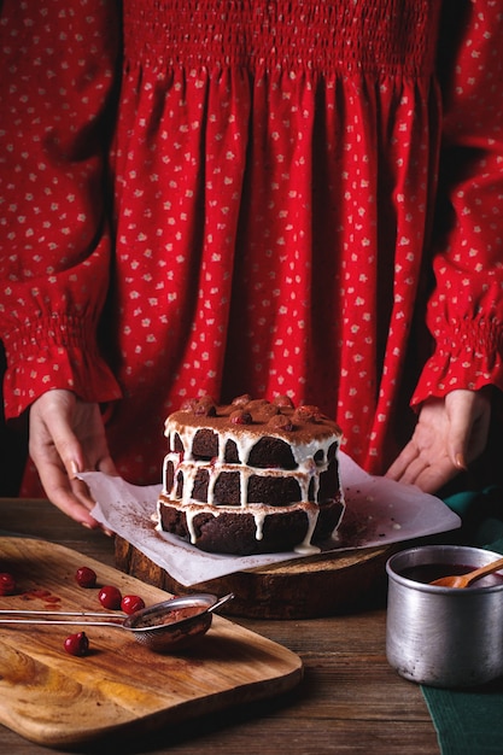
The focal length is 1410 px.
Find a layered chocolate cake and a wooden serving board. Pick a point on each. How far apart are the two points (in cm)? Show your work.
Layered chocolate cake: at (250, 475), depth ≈ 126.6 cm
Wooden serving board: at (279, 581), depth ≈ 119.5 cm
Offset in the image plane ≈ 8.8 cm
Depth offset = 126.6 - 119.5 = 7.1 cm
Total distance = √(offset in the image plane² + depth offset²) = √(8.8² + 7.1²) = 11.3 cm
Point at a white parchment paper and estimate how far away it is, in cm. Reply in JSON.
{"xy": [356, 528], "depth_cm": 132.7}
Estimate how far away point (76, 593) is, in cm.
121.2
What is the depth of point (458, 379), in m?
1.434
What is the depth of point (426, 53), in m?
1.501
